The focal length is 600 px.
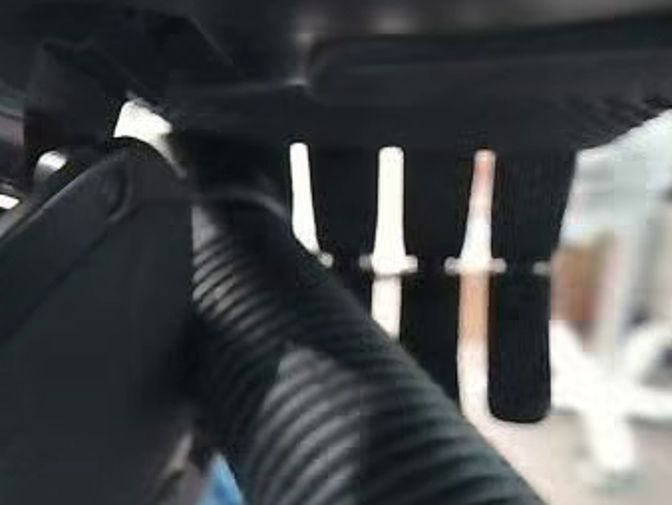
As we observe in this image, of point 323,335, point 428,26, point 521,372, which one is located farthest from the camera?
point 521,372

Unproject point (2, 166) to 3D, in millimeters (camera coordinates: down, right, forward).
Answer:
(-9, -35, 66)

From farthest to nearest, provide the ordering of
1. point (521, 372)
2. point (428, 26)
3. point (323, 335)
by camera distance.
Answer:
point (521, 372) > point (323, 335) > point (428, 26)

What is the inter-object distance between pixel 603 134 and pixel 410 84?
37mm

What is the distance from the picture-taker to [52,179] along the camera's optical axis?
6.5cm

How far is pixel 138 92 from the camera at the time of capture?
0.072m

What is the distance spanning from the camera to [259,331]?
0.268 ft

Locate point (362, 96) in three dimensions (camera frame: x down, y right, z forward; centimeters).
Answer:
(-1.6, 0.3, 6.5)

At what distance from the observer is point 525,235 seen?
0.126 meters

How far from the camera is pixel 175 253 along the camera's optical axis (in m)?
0.079

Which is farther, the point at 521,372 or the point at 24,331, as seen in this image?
the point at 521,372

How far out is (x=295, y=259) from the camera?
9.3 centimetres

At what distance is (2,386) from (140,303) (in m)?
0.018

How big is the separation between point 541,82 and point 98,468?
0.225ft

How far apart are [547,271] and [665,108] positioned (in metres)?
0.065

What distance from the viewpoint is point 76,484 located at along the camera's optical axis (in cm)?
7.3

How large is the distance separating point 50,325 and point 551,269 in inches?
4.07

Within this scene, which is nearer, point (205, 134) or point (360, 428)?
point (360, 428)

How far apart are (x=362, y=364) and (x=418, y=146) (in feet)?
0.128

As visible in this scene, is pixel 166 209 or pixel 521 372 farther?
pixel 521 372

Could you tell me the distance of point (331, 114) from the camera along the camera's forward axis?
0.264 ft

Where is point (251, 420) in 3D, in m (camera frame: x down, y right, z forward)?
(0.021, -0.011, 0.075)

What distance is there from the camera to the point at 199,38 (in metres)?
0.066
